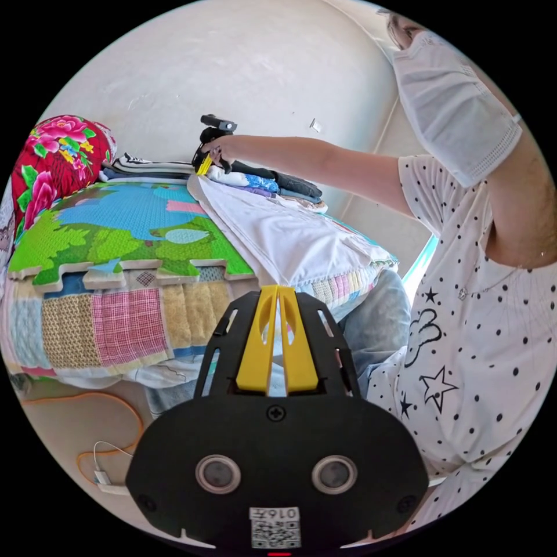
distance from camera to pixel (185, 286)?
Pixel (185, 286) sits about 17.7 centimetres away.
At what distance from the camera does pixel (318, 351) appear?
It's 7.3 centimetres away.
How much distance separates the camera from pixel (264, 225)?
Looks like 38.5 centimetres.
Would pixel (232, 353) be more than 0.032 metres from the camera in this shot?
Yes
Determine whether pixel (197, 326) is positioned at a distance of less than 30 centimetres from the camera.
Yes
